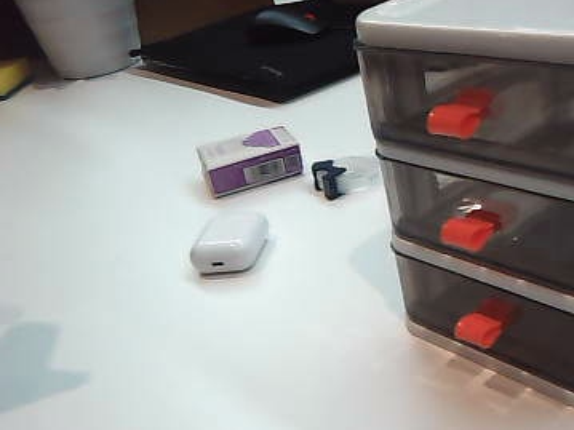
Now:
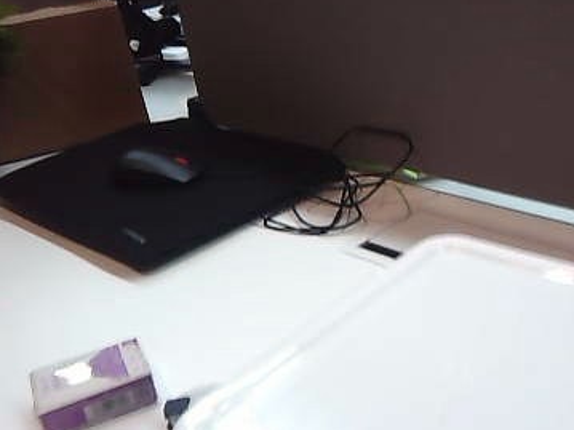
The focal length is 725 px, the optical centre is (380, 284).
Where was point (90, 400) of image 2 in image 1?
[249, 162]
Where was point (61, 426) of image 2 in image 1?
[226, 183]
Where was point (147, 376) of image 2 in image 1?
[296, 146]
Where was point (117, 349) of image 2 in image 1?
[268, 131]
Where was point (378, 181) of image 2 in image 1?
hidden
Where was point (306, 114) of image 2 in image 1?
out of view
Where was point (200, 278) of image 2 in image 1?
[331, 102]
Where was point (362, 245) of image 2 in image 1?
hidden
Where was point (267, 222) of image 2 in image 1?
hidden
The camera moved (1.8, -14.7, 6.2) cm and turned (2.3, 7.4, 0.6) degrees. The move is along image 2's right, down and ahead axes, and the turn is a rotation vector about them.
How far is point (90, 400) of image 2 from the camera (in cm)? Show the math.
In image 1: (249, 162)
Lens distortion: small
Corrected for the turn = (249, 162) rotated by (-2.3, -7.4, -0.6) degrees = (149, 190)
Disparity in y = 190 - 400 = -210 px
Pixels from centre = 190 - 284 = -94 px
Depth = (focal length · move down - pixels from centre · move ahead) / disparity = (725 · (-14.7) - (-94) · 6.2) / (-210) = (-10657.5 - (-582.8)) / (-210) = -10074.7 / (-210) = 48.0 cm
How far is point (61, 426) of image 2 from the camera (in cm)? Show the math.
In image 1: (226, 183)
Lens distortion: small
Corrected for the turn = (226, 183) rotated by (-2.3, -7.4, -0.6) degrees = (125, 212)
Disparity in y = 212 - 426 = -214 px
Pixels from centre = 212 - 284 = -72 px
Depth = (focal length · move down - pixels from centre · move ahead) / disparity = (725 · (-14.7) - (-72) · 6.2) / (-214) = (-10657.5 - (-446.4)) / (-214) = -10211.1 / (-214) = 47.7 cm
